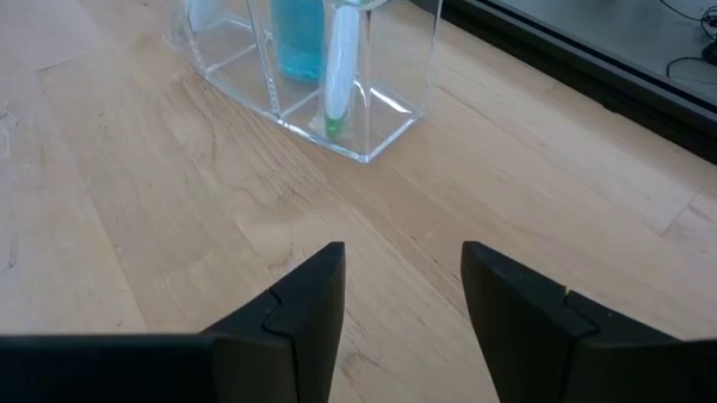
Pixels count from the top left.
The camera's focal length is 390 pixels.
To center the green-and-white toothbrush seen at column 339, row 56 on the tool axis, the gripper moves 2.3 centimeters to the left and 5.1 centimeters up.
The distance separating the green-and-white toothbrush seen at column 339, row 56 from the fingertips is 11.6 centimeters.
